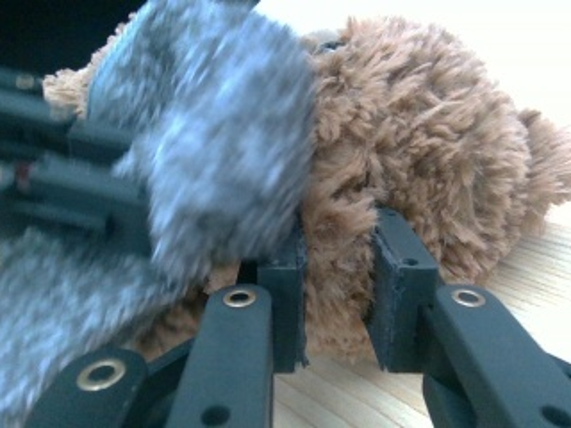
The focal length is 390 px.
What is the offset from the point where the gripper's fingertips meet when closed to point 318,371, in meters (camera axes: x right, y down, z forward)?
(0.001, 0.057, 0.044)

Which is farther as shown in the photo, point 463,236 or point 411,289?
point 463,236

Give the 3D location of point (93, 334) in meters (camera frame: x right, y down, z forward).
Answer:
(-0.050, 0.031, 0.102)

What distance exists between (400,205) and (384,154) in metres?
0.01

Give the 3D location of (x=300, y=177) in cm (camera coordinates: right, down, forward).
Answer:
(0.3, -0.8, 8.7)

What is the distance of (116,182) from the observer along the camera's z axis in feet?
0.35

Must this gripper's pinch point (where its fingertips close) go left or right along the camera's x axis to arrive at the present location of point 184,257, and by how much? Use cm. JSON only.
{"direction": "left", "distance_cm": 3.8}

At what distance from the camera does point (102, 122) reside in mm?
127

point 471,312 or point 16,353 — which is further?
point 16,353

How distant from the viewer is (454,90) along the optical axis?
0.10 m

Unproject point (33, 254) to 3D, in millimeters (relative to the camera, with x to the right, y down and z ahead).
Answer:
(-75, 12, 118)

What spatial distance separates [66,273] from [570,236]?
18.8cm

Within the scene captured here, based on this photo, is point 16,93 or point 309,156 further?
point 16,93

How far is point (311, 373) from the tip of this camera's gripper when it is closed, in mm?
73

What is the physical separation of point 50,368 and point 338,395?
3.81 inches

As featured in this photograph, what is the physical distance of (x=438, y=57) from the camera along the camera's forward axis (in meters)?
0.10

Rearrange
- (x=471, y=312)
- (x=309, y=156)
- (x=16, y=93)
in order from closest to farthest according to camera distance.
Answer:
(x=471, y=312)
(x=309, y=156)
(x=16, y=93)

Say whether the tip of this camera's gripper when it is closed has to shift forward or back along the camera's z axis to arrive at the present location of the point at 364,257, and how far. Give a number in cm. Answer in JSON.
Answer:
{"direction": "back", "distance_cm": 2.4}

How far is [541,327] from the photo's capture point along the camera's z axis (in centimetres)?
13.6

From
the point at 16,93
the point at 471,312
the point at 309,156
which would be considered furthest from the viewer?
the point at 16,93

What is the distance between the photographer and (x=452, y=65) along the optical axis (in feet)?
0.31

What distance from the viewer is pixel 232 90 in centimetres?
10.2

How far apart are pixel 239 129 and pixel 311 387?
107 mm

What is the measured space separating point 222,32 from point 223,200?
4.8 cm

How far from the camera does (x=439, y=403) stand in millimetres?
66

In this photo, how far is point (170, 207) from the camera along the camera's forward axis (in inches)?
3.91

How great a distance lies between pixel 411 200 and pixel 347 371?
3.37 inches
